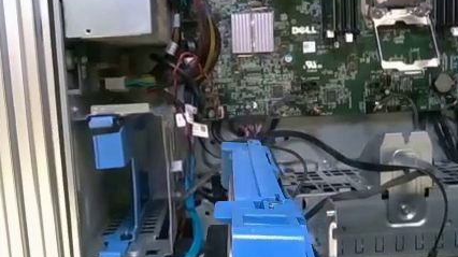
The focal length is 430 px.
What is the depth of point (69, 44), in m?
0.333
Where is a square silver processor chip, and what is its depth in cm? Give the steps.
Pixel: (252, 26)
Opposite edges: (231, 33), (273, 31)
Size in the image = sqrt((273 - 231)^2 + (33 - 31)^2) = 42 px
Physical size: about 4.5 cm
Depth = focal length * physical size / size in the image = 430 * 4.5 / 42 = 46.1 cm
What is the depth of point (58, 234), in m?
0.511
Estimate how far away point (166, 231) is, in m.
0.376
